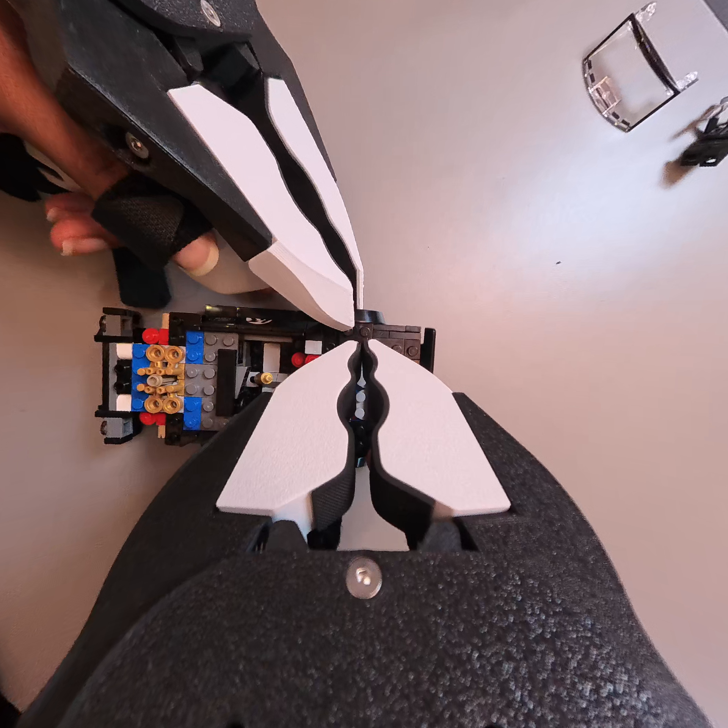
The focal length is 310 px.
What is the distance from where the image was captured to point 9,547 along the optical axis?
170 mm

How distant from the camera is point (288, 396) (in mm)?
94

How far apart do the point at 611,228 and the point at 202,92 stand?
0.692 feet

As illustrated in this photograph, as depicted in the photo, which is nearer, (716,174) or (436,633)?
(436,633)

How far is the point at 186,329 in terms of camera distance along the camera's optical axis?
0.14 metres

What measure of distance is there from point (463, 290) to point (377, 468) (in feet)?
0.44

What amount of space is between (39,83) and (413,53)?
0.573 ft

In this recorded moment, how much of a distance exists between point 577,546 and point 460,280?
0.14 m

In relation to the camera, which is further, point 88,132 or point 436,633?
point 88,132

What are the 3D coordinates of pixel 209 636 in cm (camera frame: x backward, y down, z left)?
(-4.3, 3.9, 2.2)

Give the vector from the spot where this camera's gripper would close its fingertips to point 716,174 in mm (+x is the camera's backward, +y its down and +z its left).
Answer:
(-35, -103, -207)

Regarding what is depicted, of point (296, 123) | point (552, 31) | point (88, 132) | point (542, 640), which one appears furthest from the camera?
point (552, 31)

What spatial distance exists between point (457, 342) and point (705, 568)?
0.21 m

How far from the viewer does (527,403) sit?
181 mm

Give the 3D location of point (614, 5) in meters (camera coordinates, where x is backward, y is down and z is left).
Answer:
(-0.172, -0.202, -0.141)

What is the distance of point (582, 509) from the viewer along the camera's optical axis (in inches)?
7.28

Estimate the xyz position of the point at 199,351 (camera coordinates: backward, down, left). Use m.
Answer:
(-0.145, -0.006, 0.078)

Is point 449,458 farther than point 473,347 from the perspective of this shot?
No

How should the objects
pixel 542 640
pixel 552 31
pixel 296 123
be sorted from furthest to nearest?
1. pixel 552 31
2. pixel 296 123
3. pixel 542 640

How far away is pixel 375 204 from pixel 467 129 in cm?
6.7

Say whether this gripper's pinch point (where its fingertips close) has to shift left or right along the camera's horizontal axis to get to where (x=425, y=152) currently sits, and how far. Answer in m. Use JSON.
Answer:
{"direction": "right", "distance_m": 0.035}

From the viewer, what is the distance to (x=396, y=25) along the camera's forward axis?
0.549 ft

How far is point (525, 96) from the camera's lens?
0.565ft

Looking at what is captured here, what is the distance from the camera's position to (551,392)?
0.594 ft

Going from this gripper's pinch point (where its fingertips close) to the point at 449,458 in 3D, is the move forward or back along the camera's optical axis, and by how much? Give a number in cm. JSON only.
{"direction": "back", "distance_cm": 7.0}

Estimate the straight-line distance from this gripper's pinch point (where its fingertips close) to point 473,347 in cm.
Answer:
7.2

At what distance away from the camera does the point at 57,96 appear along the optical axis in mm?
64
